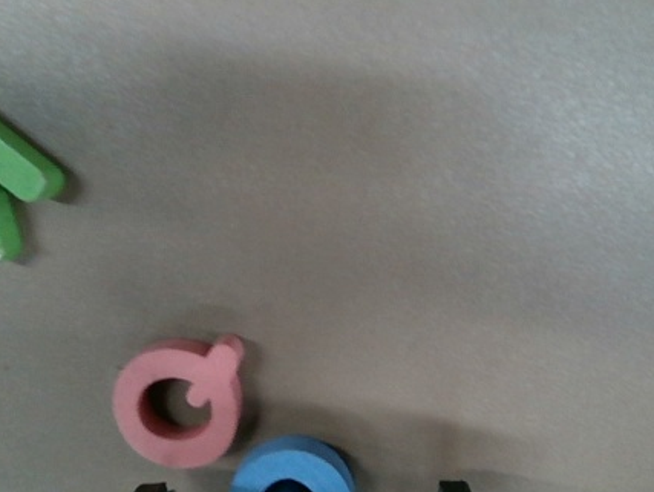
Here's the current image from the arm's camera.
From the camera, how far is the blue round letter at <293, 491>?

15.1cm

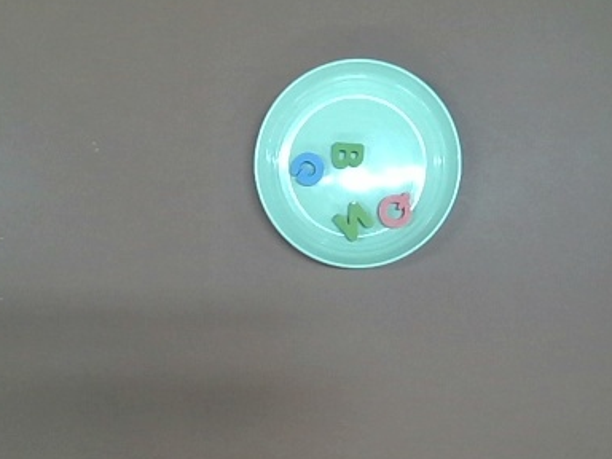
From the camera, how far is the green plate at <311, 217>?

61.9cm

